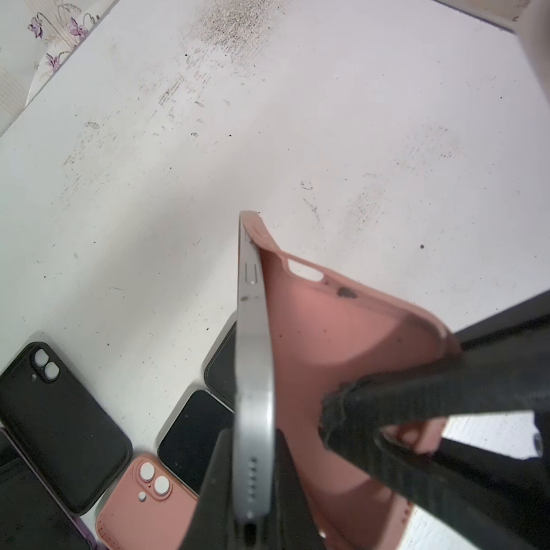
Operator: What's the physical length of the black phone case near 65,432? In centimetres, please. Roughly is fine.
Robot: approximately 15 centimetres
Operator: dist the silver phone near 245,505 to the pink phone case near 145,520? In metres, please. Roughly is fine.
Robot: approximately 0.28 metres
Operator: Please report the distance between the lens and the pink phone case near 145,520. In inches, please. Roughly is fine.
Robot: approximately 11 inches
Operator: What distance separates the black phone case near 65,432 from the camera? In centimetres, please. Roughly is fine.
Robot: approximately 30 centimetres
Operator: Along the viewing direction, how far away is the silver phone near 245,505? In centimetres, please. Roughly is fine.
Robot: approximately 6 centimetres
